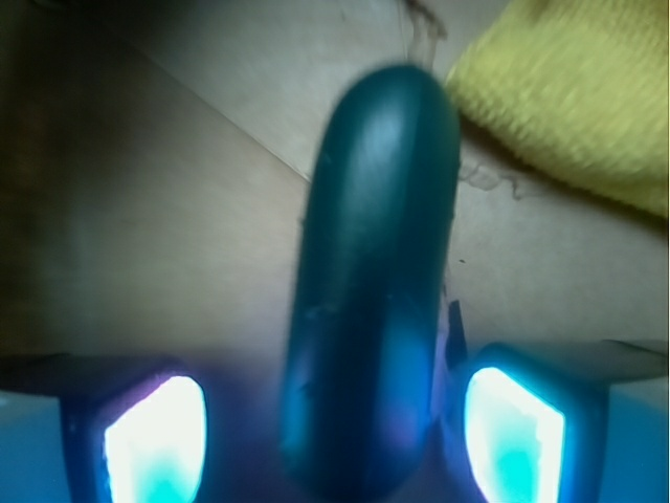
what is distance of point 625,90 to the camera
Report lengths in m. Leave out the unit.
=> 0.061
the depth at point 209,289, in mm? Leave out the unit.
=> 86
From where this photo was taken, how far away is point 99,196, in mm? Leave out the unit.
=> 89
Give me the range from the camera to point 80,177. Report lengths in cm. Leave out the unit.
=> 9.0
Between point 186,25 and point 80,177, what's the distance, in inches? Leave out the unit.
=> 1.9
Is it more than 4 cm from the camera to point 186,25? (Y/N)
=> Y
